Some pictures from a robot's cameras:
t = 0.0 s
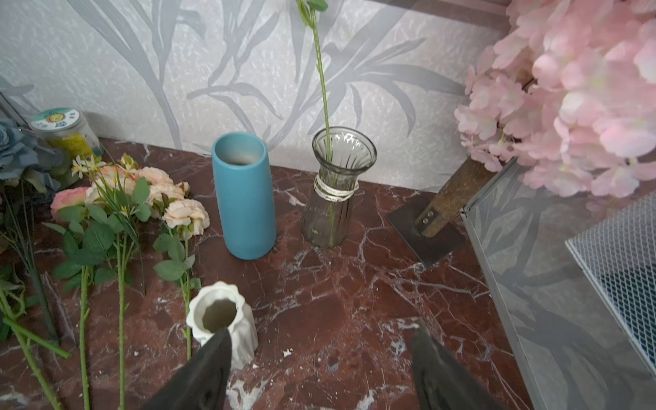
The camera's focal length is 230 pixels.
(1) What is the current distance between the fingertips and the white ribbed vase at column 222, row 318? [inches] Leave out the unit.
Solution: 8.4
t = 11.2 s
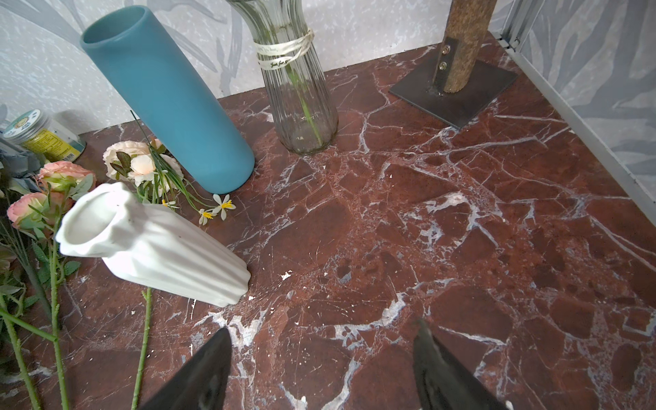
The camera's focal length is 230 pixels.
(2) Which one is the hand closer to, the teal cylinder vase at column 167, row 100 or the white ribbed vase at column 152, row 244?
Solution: white ribbed vase
